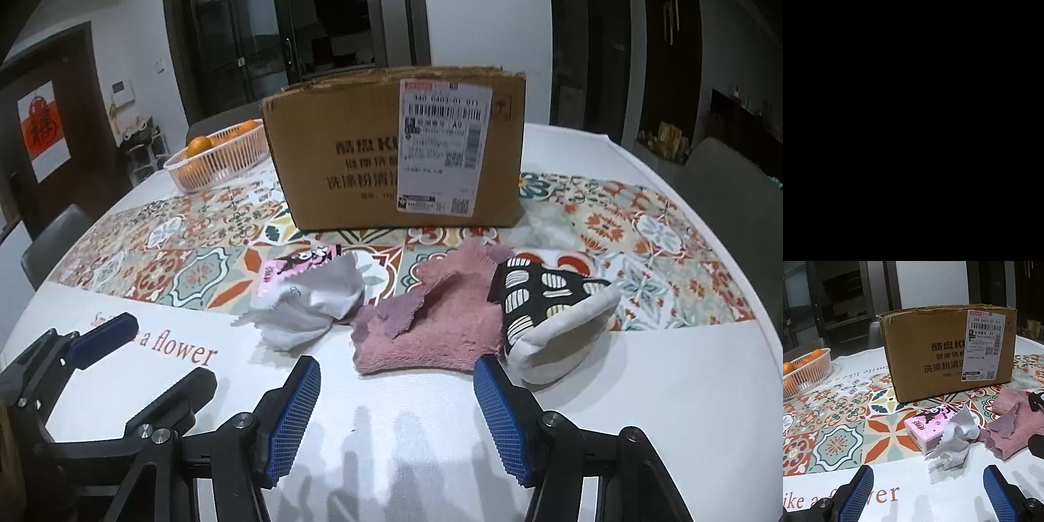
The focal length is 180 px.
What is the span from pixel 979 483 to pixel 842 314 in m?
3.794

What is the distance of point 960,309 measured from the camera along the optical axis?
0.788 ft

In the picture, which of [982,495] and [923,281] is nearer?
[982,495]

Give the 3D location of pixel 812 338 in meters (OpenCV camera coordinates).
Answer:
(-1.764, -0.992, 2.642)

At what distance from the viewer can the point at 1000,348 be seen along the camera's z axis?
0.281 metres

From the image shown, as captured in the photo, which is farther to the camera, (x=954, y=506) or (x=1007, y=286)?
(x=1007, y=286)

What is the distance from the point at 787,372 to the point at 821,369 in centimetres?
12.6

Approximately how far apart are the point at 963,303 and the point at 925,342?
138.6 centimetres

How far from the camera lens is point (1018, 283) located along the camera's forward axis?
1.891m

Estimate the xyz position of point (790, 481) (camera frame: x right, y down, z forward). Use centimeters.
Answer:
(-18.1, 11.7, 18.5)

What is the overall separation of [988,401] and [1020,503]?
0.232 metres

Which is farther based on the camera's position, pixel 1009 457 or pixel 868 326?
pixel 868 326

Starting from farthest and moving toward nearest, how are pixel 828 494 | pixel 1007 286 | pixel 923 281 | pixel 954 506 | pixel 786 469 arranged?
pixel 1007 286, pixel 923 281, pixel 786 469, pixel 828 494, pixel 954 506

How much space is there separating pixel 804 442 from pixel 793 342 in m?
1.645

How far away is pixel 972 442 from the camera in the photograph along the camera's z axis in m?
0.207

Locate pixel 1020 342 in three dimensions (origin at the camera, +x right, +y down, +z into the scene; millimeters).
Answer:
(415, -211, 595)

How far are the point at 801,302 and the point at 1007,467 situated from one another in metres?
1.904

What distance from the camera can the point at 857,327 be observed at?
122.01 inches

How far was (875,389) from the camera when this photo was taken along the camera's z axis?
14.81 inches

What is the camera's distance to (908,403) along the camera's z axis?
1.011 ft

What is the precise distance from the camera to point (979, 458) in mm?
183

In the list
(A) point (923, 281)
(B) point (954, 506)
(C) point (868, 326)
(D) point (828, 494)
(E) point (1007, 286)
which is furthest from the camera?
(C) point (868, 326)

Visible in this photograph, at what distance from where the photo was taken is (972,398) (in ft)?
0.960
